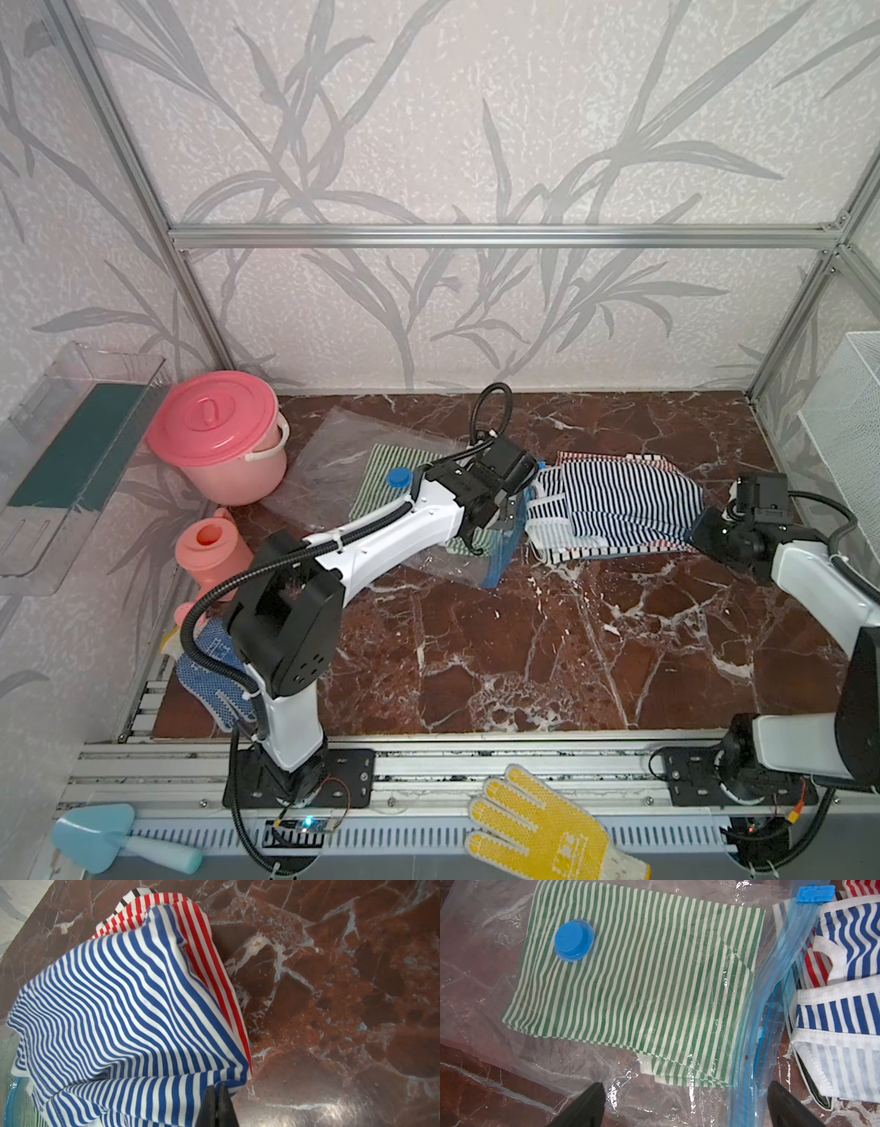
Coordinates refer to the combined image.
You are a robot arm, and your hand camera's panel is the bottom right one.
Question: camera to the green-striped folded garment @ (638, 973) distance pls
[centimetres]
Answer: roughly 22.9 cm

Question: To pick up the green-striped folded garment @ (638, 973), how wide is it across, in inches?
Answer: roughly 7.4 in

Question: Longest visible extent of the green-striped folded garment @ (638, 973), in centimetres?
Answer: roughly 29.2 cm

